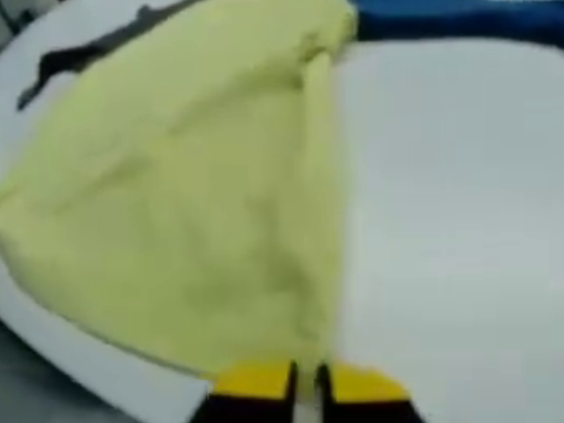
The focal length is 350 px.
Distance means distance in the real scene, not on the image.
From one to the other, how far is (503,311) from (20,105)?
64.9 centimetres

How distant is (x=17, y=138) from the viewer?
36.8 centimetres

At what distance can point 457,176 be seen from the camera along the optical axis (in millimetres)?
153

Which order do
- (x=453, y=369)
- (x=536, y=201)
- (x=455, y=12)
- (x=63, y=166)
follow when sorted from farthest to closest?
1. (x=63, y=166)
2. (x=455, y=12)
3. (x=536, y=201)
4. (x=453, y=369)

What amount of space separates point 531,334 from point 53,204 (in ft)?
1.028

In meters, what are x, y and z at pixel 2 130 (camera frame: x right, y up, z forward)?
(-0.460, 0.128, 0.426)

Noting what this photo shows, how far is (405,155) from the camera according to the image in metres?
0.169

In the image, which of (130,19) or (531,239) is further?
(130,19)

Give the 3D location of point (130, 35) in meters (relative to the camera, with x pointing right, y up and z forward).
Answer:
(-0.209, 0.235, 0.398)

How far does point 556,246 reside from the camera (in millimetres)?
117

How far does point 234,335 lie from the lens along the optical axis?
0.454ft

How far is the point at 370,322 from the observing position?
0.128 m

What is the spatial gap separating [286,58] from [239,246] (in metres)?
0.145

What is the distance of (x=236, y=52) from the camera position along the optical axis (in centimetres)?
27.0

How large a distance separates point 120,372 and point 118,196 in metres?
0.116

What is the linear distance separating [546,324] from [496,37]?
211 mm

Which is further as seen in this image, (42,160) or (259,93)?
(42,160)

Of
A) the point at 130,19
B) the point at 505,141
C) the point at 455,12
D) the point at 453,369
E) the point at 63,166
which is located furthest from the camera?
the point at 130,19

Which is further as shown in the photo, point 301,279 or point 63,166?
point 63,166

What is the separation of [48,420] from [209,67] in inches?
10.84

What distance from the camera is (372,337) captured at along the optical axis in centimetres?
12.5

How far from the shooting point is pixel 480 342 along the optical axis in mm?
110

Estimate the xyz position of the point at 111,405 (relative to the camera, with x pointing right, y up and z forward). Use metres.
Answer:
(-0.085, -0.096, 0.139)
